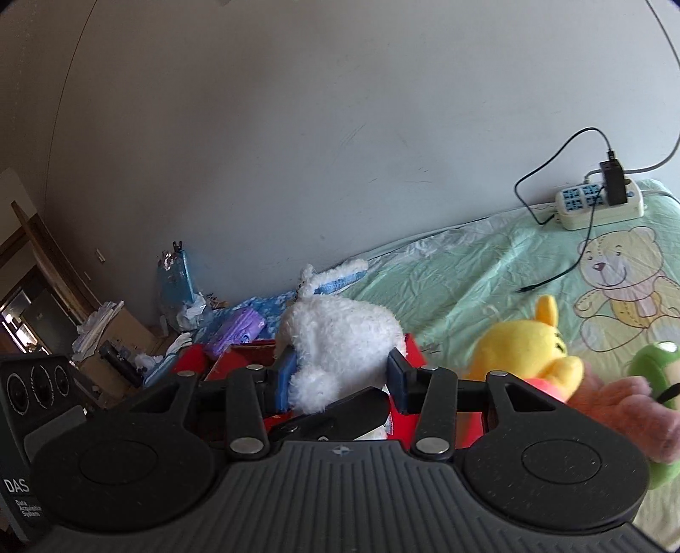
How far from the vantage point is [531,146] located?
463 millimetres

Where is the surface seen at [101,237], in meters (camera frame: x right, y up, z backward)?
(-1.230, 0.200, -1.268)

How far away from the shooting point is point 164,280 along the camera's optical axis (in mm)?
1076

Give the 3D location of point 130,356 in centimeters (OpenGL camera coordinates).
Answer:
(-89.4, -33.6, -109.0)

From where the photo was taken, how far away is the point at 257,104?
0.601 metres

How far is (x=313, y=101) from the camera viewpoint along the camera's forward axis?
56.1cm

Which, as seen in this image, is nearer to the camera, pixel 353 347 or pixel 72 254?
pixel 353 347

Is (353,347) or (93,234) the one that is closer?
(353,347)

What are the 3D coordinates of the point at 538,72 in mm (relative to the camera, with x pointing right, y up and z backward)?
(330, 343, -374)

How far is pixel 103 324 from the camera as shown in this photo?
103.0 centimetres

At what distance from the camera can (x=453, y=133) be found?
1.673ft

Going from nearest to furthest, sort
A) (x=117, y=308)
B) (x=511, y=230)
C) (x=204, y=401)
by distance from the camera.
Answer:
(x=204, y=401) < (x=511, y=230) < (x=117, y=308)

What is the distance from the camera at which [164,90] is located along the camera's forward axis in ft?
2.103

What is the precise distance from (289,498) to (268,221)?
804 mm

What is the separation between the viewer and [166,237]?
102.2cm

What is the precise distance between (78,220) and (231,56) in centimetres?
144.4

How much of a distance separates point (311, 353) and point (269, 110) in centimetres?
63.2

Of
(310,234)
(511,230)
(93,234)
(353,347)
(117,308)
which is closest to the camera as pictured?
(353,347)

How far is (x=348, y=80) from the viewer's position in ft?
1.678

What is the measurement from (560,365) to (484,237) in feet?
1.233

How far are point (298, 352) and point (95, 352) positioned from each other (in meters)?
1.262

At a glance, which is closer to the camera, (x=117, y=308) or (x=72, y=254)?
(x=117, y=308)

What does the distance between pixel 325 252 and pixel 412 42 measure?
20.88 inches
